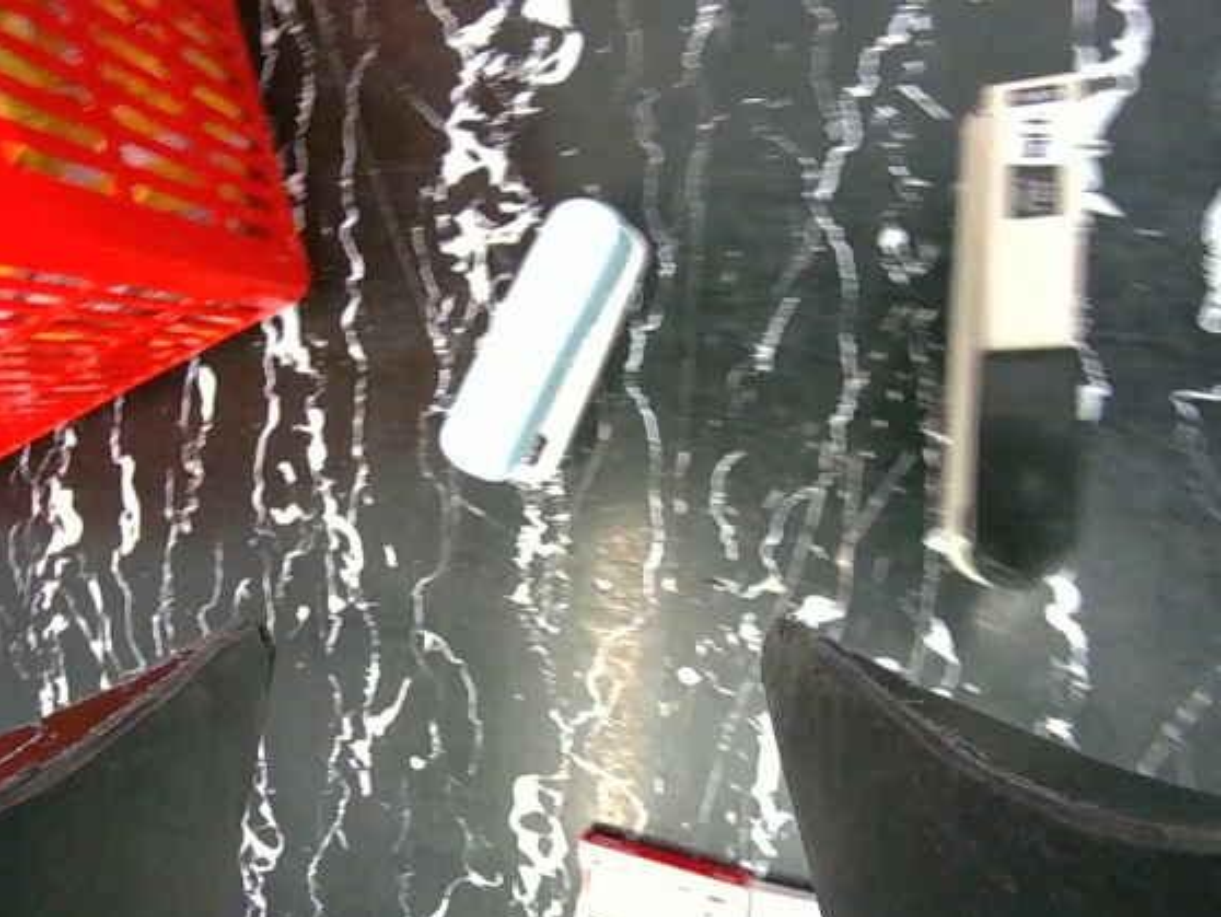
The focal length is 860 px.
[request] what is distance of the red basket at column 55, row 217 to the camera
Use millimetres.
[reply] It's 254 mm away.
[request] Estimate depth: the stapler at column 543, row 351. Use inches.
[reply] It's 11.8 in away.
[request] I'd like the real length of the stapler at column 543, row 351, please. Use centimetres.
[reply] around 10.4 cm
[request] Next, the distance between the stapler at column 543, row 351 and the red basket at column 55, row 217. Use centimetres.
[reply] I get 15.7 cm.
